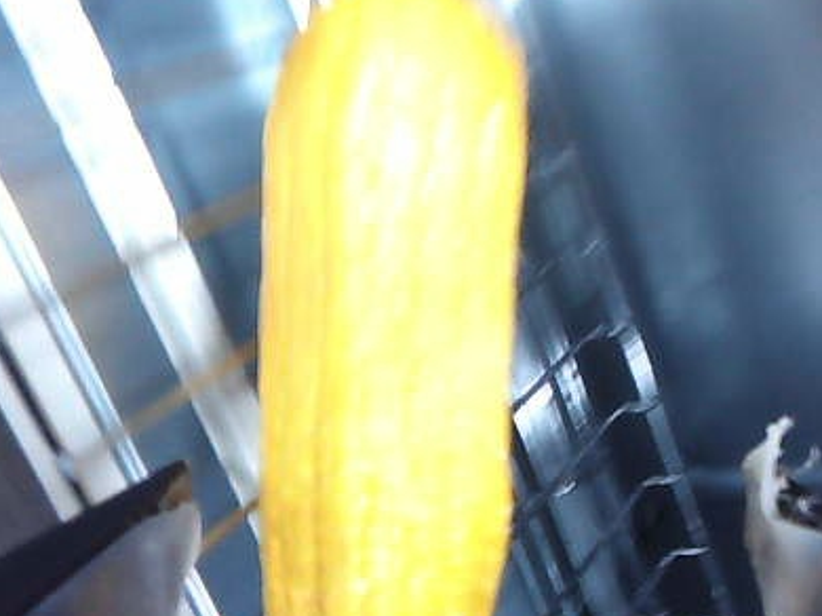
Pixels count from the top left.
Input: Robot, how far are your fingertips from the corn at (393, 374) in cm?
Output: I'd put it at 2.8 cm.
